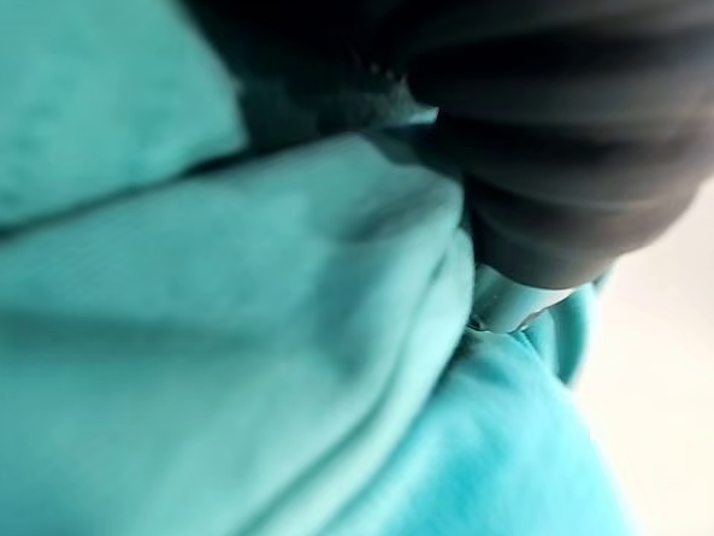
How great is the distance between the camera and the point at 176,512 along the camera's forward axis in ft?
0.229

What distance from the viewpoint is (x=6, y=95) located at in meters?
0.072

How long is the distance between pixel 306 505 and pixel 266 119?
89 mm

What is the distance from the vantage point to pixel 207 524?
73 millimetres

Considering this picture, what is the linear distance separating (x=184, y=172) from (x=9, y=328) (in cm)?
4.4

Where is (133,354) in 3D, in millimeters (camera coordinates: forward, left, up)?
(78, 46, -18)

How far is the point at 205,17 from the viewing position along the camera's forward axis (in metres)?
0.075

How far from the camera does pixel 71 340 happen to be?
0.232 ft

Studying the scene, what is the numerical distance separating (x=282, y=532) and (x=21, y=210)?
0.086 m

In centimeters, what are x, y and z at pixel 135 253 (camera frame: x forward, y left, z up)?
(8.1, 4.6, 0.3)

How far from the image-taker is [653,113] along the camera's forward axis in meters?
0.061

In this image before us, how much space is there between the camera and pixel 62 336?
2.74 inches

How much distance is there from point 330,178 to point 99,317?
0.054m

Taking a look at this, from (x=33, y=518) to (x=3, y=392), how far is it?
0.87 inches

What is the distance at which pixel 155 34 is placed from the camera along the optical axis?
69 mm

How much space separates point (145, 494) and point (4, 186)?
0.211ft

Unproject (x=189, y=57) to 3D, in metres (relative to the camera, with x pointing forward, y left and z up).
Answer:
(0.074, 0.031, 0.040)

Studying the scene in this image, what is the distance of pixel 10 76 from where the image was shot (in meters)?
0.072
